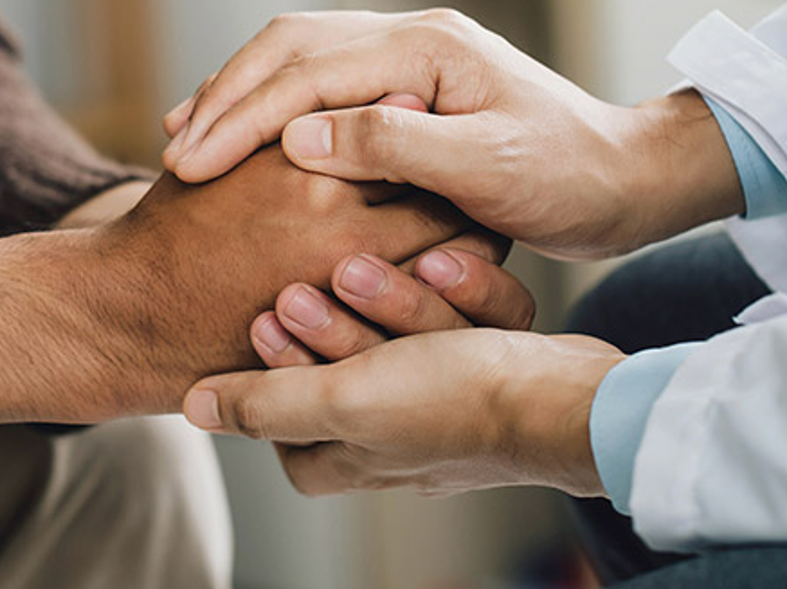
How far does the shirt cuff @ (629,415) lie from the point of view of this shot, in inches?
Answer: 33.1
